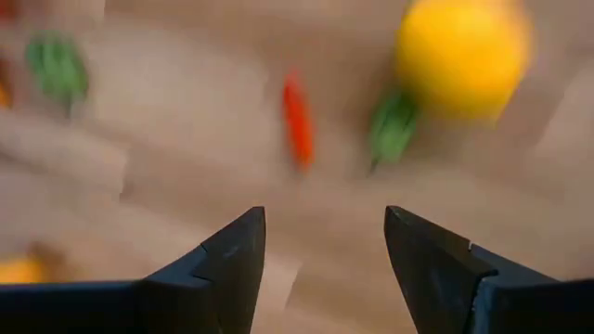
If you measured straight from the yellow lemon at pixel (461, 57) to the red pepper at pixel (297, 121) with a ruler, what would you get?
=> About 9.2 centimetres
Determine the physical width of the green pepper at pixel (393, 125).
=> About 2.4 centimetres
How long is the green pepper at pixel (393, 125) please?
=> About 4.2 centimetres
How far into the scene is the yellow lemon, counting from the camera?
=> About 13.1 centimetres
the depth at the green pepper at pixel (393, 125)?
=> About 17.1 centimetres
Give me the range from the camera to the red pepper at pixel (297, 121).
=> About 18.3 centimetres
